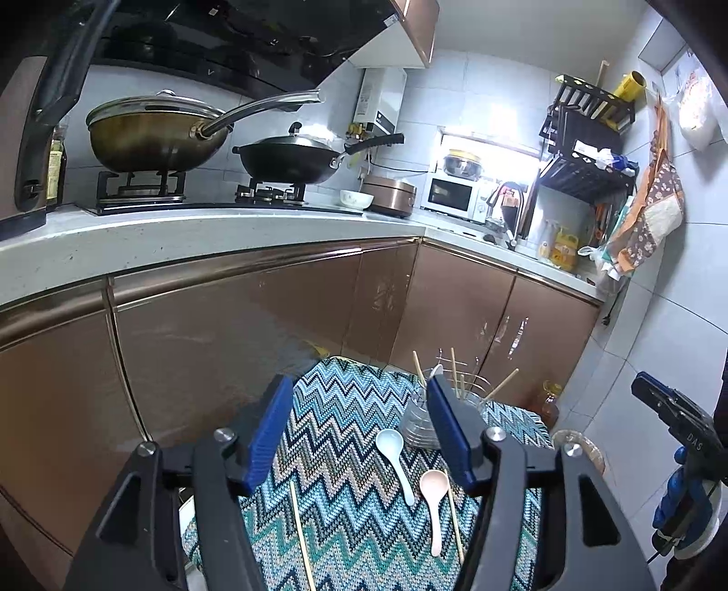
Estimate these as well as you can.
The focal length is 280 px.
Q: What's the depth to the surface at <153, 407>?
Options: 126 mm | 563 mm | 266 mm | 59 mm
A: 266 mm
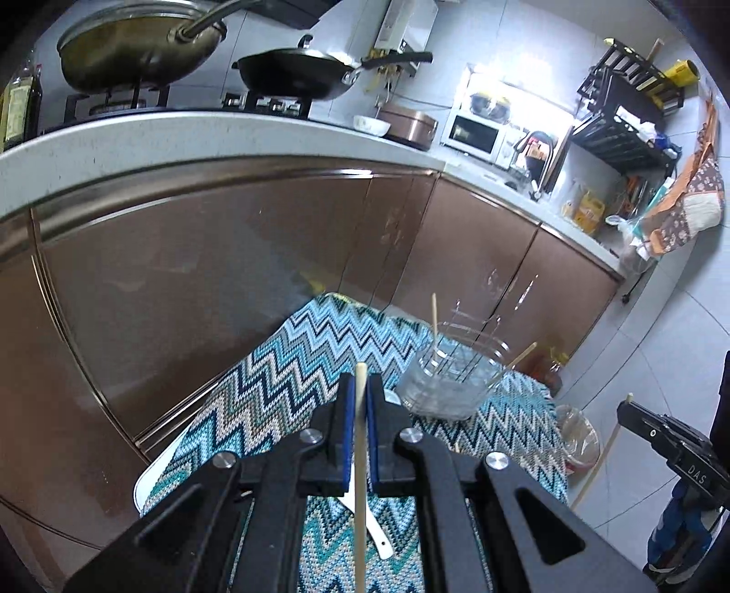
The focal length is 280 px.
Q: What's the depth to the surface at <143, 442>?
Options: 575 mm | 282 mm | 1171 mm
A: 282 mm
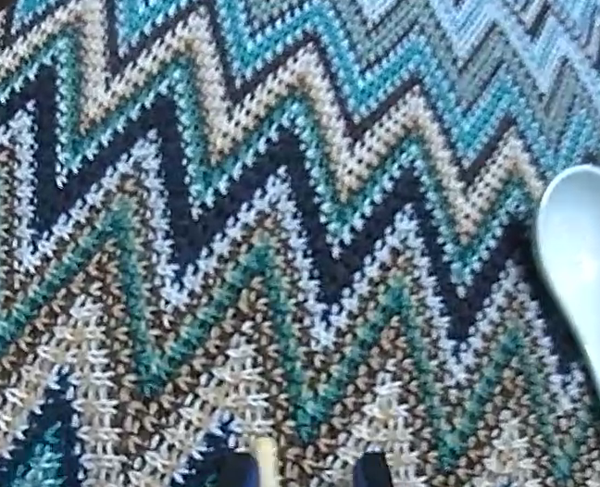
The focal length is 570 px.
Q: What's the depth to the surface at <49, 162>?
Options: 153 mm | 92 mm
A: 153 mm
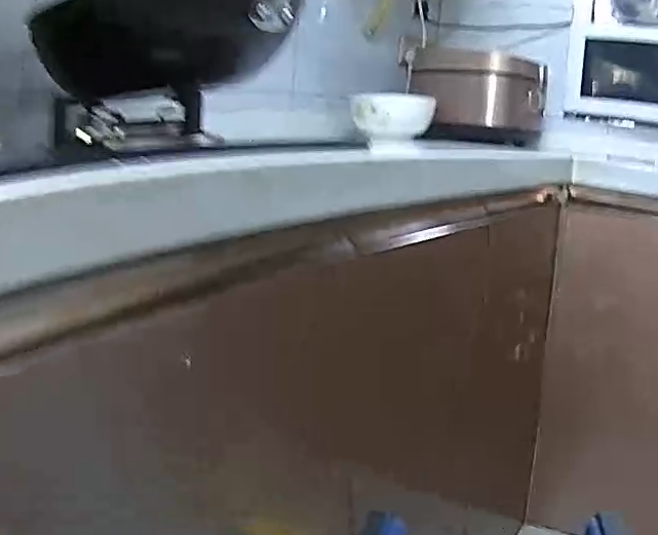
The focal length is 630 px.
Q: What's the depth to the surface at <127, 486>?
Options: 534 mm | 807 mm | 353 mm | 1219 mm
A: 353 mm
